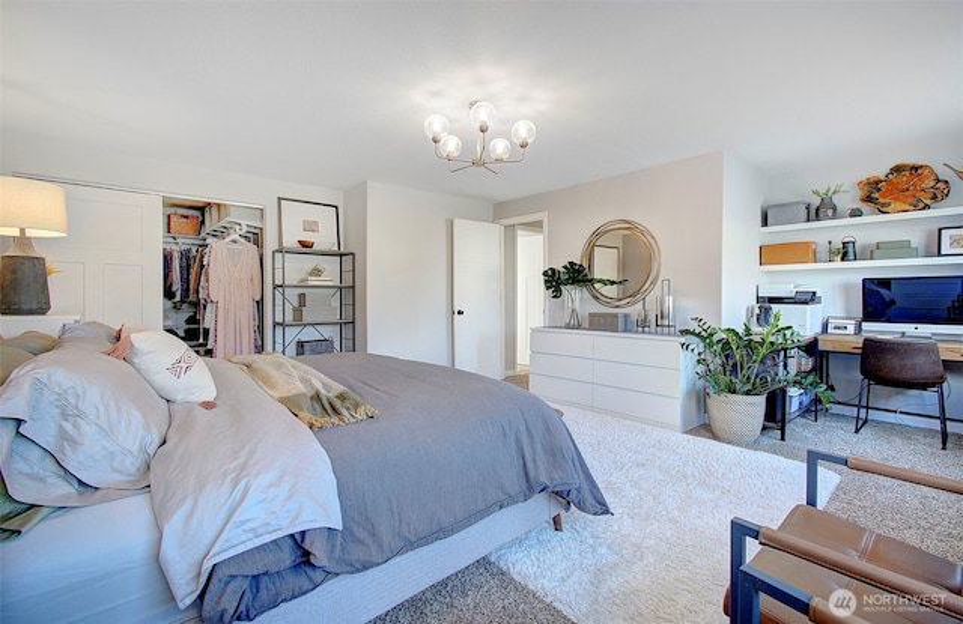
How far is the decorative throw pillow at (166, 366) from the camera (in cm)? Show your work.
Edges: (136, 331), (204, 402)
Actual size ≈ 34.4 cm
Apparent size = √((204 − 136)² + (402 − 331)²) = 98 px
Focal length ≈ 430 px
Depth = focal length × actual size ÷ apparent size = 430 × 34.4 ÷ 98 = 150.9 cm
